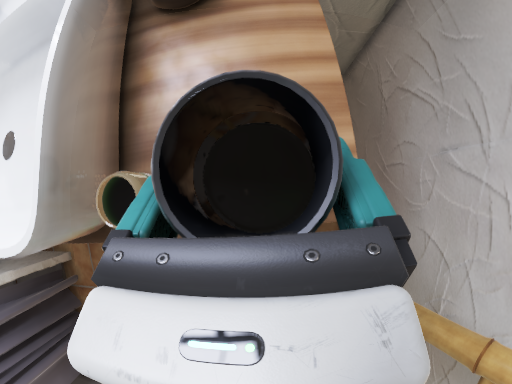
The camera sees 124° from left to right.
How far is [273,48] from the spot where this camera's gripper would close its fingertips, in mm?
167

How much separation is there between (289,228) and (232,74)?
0.10 meters

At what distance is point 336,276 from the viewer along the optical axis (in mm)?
54

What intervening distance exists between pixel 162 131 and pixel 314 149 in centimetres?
9.6

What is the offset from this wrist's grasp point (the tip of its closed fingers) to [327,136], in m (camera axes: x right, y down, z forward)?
(0.028, -0.001, -0.064)

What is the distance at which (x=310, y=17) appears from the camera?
9.24 inches

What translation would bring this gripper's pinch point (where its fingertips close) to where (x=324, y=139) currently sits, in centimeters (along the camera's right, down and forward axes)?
(3.0, -0.3, -5.3)

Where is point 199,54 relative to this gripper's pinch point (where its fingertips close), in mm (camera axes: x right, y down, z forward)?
(-66, -138, 84)

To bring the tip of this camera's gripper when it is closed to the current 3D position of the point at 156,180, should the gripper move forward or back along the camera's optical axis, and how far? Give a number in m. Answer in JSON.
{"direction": "back", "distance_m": 0.060}

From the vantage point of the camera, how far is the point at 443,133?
373 mm

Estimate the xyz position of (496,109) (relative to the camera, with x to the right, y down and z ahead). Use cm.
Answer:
(38.6, -13.2, 22.1)

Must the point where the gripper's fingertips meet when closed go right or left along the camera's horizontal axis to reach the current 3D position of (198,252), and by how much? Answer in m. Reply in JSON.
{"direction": "left", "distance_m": 0.017}

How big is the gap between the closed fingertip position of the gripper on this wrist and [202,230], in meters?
0.06

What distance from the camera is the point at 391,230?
0.239 feet

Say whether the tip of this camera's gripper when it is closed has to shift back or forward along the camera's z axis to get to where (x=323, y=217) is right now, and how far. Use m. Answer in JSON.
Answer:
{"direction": "back", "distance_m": 0.068}

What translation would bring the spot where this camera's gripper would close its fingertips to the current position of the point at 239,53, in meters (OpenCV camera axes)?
(-0.019, -0.136, 0.084)

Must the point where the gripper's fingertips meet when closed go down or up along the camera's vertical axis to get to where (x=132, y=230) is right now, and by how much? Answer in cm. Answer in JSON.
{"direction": "down", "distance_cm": 3.7}

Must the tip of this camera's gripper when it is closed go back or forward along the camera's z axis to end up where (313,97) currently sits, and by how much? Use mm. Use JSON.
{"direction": "back", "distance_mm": 66}

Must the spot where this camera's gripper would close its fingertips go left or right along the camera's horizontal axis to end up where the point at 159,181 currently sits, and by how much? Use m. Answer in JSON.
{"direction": "left", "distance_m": 0.040}

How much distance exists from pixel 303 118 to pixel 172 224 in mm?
83
